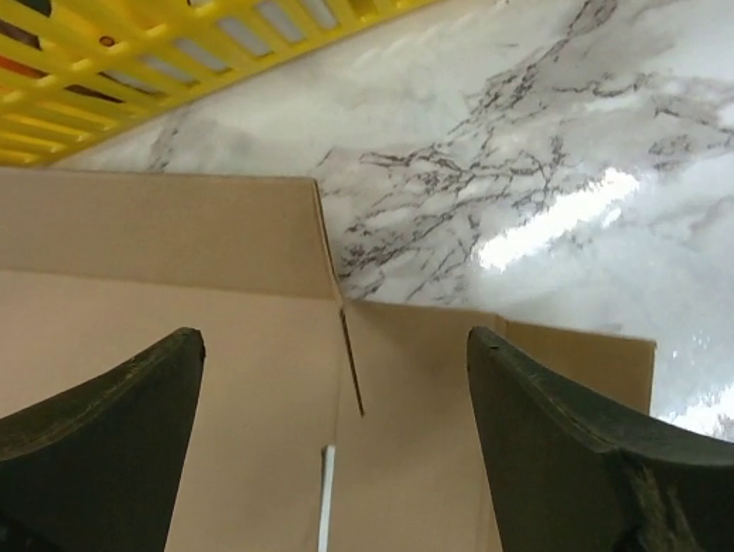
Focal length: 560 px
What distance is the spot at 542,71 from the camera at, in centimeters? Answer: around 21.6 centimeters
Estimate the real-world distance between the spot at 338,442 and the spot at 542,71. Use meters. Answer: around 0.168 meters
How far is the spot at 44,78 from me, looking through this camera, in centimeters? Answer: around 18.4 centimeters
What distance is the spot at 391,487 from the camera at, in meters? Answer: around 0.222 meters
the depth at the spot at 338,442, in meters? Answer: around 0.227 meters
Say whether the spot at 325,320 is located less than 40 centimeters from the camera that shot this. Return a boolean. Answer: true
